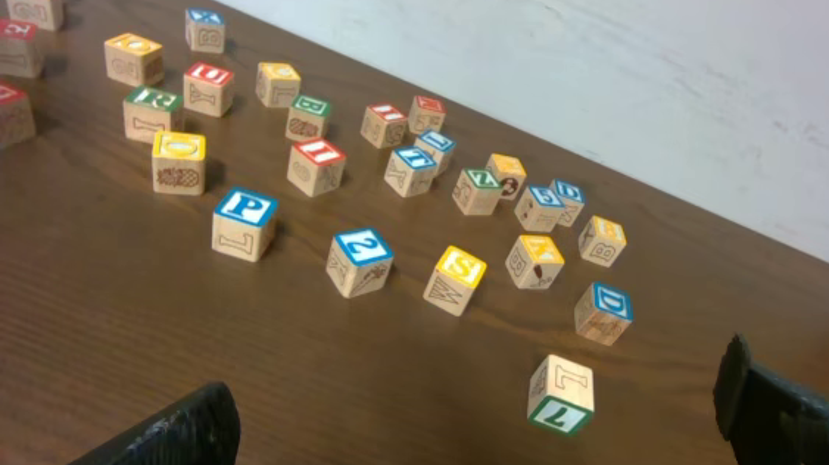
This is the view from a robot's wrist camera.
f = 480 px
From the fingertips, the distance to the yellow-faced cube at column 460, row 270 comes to 23 centimetres.
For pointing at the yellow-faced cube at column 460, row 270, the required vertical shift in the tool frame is down.
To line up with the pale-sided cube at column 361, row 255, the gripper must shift left.
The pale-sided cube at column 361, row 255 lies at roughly 30 centimetres from the camera.
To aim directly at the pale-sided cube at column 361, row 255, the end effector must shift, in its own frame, down.
